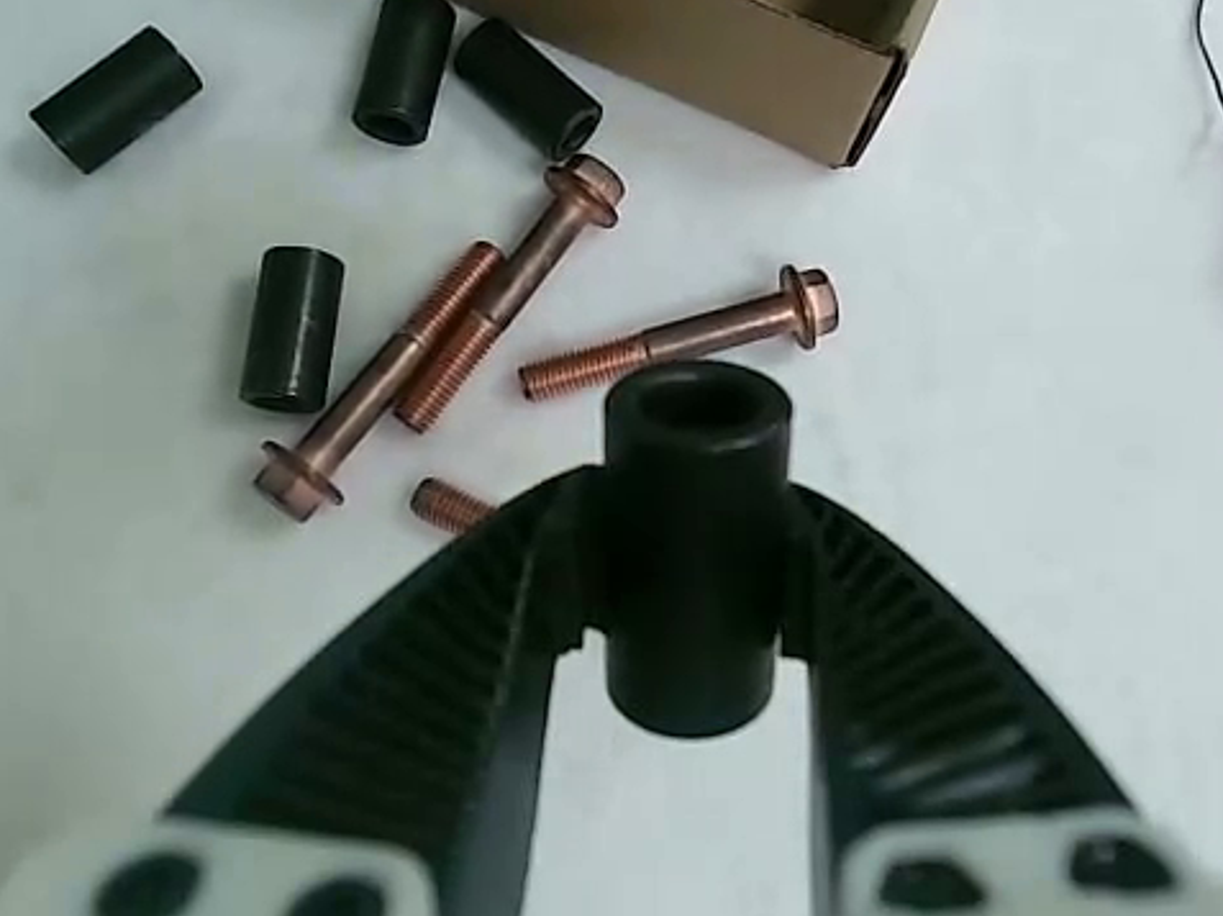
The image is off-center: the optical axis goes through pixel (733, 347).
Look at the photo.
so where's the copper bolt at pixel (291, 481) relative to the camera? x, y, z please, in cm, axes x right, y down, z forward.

(-9.0, 2.8, 23.8)

